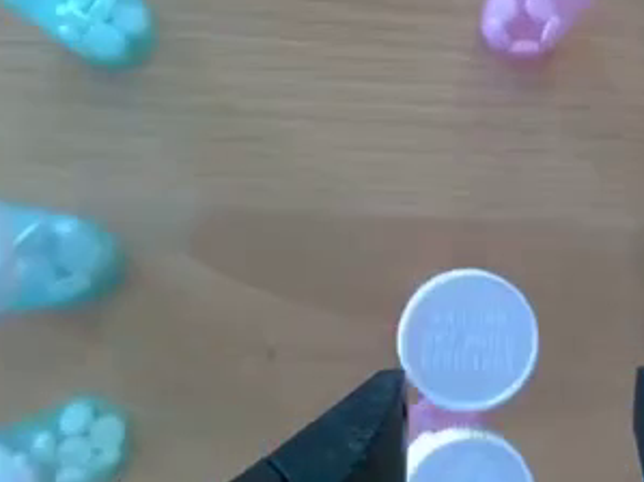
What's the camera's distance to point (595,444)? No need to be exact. 0.18 m
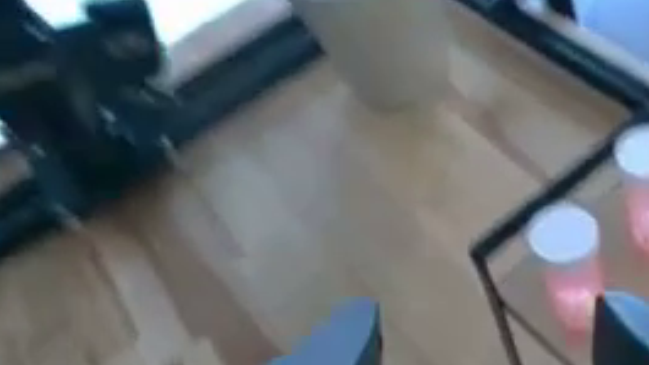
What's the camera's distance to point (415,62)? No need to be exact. 0.66 m
